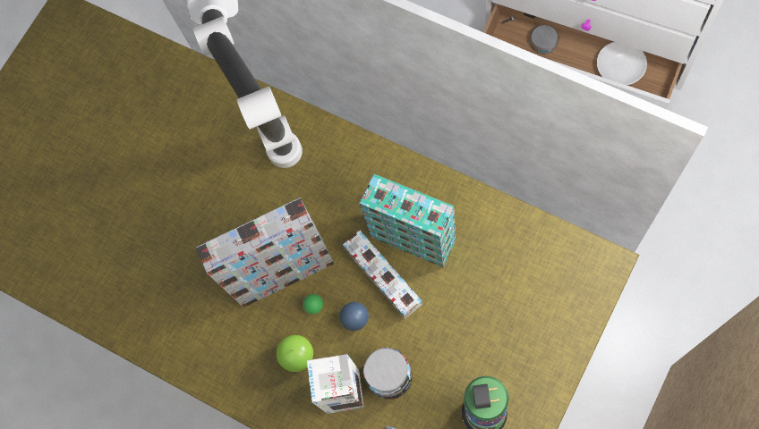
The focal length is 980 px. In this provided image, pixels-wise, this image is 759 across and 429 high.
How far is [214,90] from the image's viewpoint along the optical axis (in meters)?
2.11

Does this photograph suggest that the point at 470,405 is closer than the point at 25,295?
Yes

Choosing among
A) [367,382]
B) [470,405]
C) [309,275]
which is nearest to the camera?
[470,405]

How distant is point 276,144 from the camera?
193.7cm

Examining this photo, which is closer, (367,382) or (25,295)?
(367,382)

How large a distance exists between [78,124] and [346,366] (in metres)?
0.85

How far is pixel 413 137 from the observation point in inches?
106.33

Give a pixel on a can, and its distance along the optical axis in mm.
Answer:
(495, 408), 1605 mm

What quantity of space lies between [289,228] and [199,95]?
55.2 centimetres

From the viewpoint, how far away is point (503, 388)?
1614 mm

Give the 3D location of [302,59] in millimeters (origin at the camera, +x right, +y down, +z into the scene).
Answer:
(-204, -409, 2573)

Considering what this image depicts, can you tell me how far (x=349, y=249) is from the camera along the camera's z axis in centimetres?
193.5

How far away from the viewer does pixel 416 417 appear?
1.86m

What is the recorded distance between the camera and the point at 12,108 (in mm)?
2144

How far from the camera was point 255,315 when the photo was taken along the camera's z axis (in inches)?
76.88

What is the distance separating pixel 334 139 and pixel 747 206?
1345 mm

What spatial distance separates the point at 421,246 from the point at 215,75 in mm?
624

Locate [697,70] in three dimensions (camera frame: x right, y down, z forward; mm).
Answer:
(943, -428, 2898)
